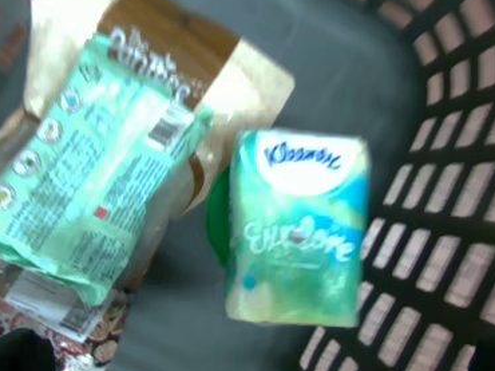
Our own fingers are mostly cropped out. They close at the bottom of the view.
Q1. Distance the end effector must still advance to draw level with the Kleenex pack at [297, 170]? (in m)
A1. Counting only the direction the gripper points, the Kleenex pack at [297, 170] is ahead of the jaw tips by 0.083 m.

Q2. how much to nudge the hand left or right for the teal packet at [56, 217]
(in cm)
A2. Centering the tool tip on the teal packet at [56, 217] calls for a sideways translation of 9.7 cm left.

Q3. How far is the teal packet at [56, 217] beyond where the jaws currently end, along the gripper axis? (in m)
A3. Measured along the approach axis, the fingertips are short of the teal packet at [56, 217] by 0.116 m.

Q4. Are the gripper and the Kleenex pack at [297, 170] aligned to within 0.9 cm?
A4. No

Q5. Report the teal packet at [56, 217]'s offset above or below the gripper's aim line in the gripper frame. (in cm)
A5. The up/down move of the end effector in its own frame that lines it up with the teal packet at [56, 217] is 2.9 cm down.

